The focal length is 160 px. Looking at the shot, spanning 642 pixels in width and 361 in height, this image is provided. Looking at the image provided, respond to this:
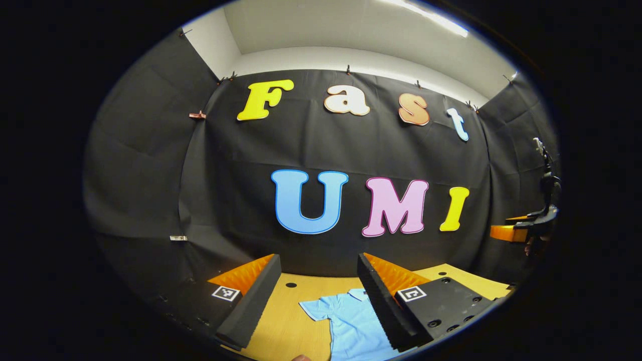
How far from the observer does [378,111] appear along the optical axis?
0.735 meters

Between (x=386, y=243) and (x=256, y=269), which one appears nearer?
(x=256, y=269)

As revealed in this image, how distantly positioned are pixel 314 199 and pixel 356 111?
0.549m

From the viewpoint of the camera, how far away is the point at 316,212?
70.6 cm

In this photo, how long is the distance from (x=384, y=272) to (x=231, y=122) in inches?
35.97

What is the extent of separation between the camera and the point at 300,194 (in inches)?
27.56

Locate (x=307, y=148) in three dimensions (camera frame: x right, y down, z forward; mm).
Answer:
(-75, -178, 707)

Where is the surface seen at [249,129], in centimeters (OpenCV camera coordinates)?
(-36.9, -30.3, 69.8)

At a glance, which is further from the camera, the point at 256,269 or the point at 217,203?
the point at 217,203

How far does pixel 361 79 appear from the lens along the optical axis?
762 mm

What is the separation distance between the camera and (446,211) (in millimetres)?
725

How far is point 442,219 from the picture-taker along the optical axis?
0.727 m

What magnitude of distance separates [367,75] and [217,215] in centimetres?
125.6

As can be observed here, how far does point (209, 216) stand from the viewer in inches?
26.10

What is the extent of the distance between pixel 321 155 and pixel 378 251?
0.609 metres

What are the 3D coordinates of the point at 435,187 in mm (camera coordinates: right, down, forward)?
(592, 23, 718)

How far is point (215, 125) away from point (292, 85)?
499mm

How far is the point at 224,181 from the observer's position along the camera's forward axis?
690 mm

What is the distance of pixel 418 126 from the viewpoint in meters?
0.723

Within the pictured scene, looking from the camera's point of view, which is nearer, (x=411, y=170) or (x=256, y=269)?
(x=256, y=269)

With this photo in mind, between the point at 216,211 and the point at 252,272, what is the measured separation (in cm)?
76.9
